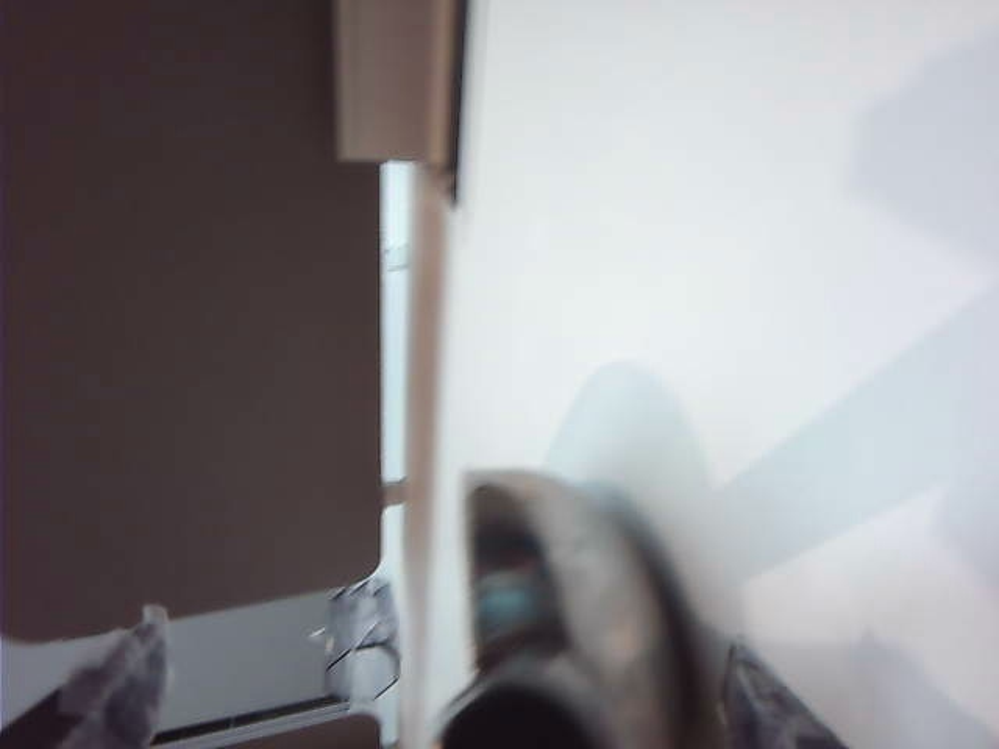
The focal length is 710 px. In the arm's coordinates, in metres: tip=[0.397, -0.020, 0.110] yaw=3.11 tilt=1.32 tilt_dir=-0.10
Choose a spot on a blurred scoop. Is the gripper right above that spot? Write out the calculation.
Blurred scoop: at (572, 609)
Going straight down, the gripper lands at: (946, 558)
Gap right in the picture ≈ -0.049 m
Gap up in the picture ≈ -0.052 m
Picture right, in the arm's axes = (cos(yaw), sin(yaw)) = (cos(3.11), sin(3.11)) = (-1.000, 0.032)
Picture up, in the arm's axes = (-sin(yaw), cos(yaw)) = (-0.032, -1.000)
Move = gap right × picture right + gap up × picture up = -0.049 × (-1.000, 0.032) + (-0.052) × (-0.032, -1.000) = (0.051, 0.050) m
New position = tip + move = (0.397, -0.020) + (0.051, 0.050) = (0.448, 0.030) m
Length of the move = √(0.051² + 0.050²) = 0.071 m
Lined up (within 0.02 m)? 0.071 ≥ 0.02, so no
